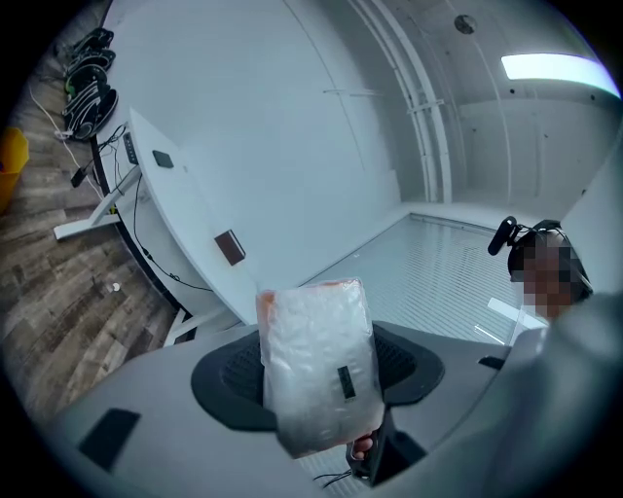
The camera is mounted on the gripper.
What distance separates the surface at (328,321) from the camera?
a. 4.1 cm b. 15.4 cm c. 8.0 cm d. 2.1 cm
c.
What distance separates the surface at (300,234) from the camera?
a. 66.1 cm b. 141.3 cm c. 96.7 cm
b.
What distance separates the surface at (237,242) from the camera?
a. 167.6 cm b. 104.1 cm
b.
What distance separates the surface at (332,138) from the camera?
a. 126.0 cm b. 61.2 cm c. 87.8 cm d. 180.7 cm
a.
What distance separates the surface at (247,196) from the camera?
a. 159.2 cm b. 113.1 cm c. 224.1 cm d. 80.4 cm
b.
